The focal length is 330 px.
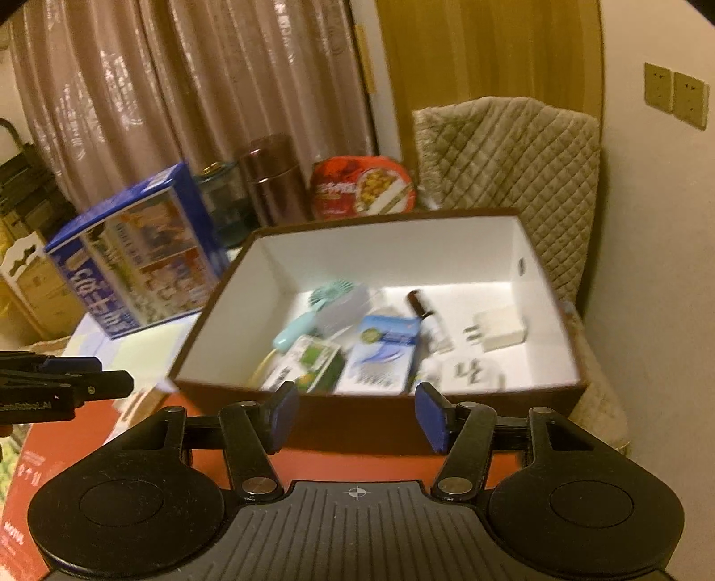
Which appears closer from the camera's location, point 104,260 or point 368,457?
point 368,457

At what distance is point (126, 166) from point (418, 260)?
169.9cm

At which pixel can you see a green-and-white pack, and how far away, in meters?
[313,361], 0.362 meters

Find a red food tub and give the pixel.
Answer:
[362, 186]

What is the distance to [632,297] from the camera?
588mm

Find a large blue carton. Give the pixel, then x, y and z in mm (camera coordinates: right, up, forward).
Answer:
(133, 254), at (-333, 82, 419)

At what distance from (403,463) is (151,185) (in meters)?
0.464

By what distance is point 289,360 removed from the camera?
0.369 m

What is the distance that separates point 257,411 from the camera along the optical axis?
3.72 inches

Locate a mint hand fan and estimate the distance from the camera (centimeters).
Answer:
(313, 308), 42.2 centimeters

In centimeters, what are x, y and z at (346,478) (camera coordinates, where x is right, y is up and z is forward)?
(-0.9, -16.1, 29.1)

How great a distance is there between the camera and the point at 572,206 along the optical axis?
23.61 inches

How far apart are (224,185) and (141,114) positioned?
1192mm

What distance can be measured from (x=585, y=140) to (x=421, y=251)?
1.604 feet

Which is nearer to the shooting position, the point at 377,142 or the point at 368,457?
the point at 368,457

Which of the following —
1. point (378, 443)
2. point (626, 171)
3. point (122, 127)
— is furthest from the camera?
point (122, 127)

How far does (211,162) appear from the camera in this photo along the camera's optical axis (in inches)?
53.22

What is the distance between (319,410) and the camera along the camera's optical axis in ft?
0.789

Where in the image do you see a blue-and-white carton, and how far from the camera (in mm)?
[384, 353], 340 mm

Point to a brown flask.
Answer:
(268, 183)

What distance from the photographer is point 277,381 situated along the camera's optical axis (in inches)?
13.75

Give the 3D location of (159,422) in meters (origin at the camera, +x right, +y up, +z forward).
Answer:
(-0.053, -0.031, 0.076)

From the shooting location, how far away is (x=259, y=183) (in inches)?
21.25
